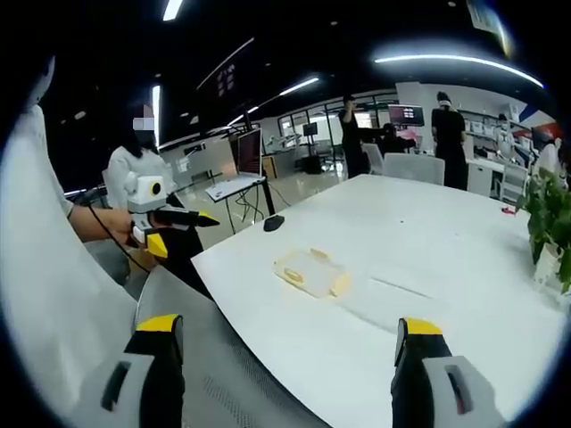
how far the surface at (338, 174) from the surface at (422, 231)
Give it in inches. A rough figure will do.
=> Approximately 172 inches.
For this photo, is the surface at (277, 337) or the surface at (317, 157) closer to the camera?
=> The surface at (277, 337).
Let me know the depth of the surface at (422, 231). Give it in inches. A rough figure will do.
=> Approximately 19 inches.
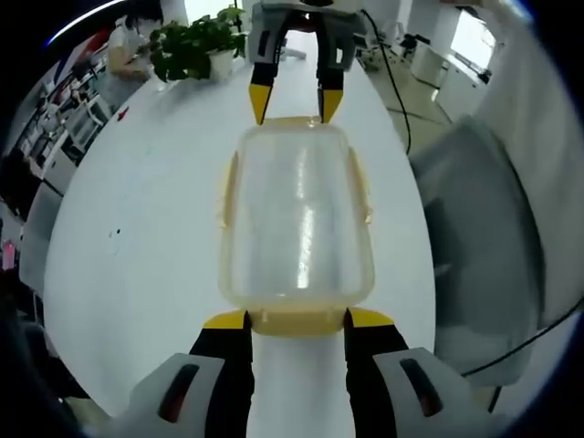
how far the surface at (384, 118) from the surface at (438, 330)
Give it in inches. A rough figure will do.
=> Approximately 19 inches.
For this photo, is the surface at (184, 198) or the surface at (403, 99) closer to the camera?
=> The surface at (184, 198).
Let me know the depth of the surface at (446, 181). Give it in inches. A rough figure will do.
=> Approximately 11 inches.
